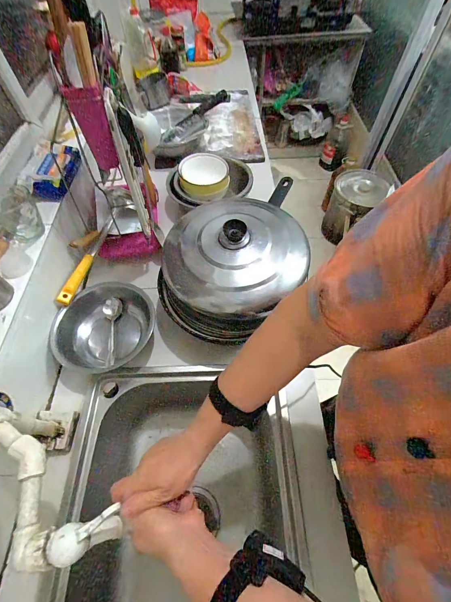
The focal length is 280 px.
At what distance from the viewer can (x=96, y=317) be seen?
0.61 metres

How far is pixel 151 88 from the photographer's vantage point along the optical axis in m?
1.18

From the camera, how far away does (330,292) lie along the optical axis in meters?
0.26

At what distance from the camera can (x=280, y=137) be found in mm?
2504

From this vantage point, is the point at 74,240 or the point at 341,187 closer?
the point at 74,240

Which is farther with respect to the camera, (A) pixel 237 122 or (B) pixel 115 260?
(A) pixel 237 122

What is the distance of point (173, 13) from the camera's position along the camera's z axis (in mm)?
1445

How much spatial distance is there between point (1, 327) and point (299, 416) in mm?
555

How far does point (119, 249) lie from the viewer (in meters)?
0.72

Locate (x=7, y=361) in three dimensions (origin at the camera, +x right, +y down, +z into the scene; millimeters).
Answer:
(-456, 127, 576)

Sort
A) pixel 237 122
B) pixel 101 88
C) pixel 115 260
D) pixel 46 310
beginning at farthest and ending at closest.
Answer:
pixel 237 122, pixel 115 260, pixel 46 310, pixel 101 88

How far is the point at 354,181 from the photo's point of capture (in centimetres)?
168.7

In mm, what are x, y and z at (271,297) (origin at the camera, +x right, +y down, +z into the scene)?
(80, -7, 482)

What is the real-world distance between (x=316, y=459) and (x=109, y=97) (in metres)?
0.71

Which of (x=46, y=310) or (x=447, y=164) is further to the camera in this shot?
(x=46, y=310)

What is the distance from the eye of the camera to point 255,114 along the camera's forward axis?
1155 millimetres

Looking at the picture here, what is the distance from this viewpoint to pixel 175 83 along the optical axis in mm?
1205

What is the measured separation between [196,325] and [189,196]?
1.397 ft

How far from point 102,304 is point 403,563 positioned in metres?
0.61

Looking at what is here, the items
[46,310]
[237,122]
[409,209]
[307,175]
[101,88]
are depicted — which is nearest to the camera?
[409,209]

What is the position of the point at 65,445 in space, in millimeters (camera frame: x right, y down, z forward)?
(-284, 256, 489)

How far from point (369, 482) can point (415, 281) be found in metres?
0.20

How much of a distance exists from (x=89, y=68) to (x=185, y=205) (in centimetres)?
37.3
